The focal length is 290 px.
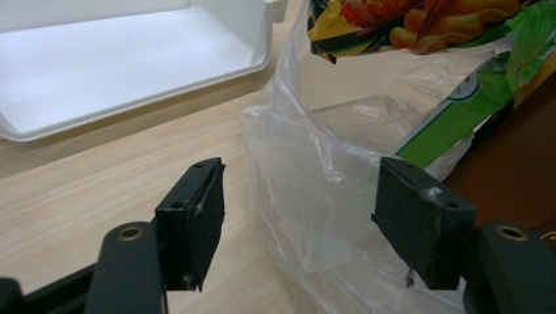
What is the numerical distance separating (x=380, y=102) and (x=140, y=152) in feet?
0.84

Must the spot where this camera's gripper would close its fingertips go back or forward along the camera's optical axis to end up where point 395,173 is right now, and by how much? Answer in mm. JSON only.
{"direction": "back", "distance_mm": 31}

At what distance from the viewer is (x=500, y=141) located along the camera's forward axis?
14.6 cm

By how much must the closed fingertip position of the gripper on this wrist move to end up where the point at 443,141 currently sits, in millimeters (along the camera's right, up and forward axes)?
(83, 16, 45)

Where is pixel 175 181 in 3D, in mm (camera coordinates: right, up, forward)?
(-79, -18, 218)

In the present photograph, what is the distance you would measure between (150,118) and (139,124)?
12 millimetres

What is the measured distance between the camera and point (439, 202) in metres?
0.07

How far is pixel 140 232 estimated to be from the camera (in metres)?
0.07

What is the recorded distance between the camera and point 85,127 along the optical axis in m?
0.24

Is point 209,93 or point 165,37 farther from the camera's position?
point 165,37

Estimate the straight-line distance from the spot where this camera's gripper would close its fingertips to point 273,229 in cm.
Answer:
9.4

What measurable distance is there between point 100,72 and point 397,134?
0.31m

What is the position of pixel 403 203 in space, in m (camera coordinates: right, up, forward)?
(0.035, -0.013, 0.079)

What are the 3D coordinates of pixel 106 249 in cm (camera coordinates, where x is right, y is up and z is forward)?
(-3.9, -2.1, 6.4)

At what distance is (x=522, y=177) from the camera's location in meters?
0.14

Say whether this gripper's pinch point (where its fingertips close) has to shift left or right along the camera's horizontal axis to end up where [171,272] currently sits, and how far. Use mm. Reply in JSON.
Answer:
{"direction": "left", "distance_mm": 37}

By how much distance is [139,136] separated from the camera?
240 mm

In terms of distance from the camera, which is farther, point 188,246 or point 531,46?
point 531,46

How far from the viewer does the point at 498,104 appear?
0.13 meters

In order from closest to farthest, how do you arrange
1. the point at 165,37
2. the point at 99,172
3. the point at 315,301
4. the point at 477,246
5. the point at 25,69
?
the point at 477,246 < the point at 315,301 < the point at 99,172 < the point at 25,69 < the point at 165,37

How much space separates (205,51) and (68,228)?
0.23 m

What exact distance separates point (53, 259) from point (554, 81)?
0.902 ft

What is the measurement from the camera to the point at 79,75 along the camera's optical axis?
274mm

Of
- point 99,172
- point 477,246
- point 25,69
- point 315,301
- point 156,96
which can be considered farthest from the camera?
point 25,69

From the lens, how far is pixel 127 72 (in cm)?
28.9

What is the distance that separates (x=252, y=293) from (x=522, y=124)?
0.564 ft

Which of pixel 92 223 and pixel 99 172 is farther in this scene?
pixel 99 172
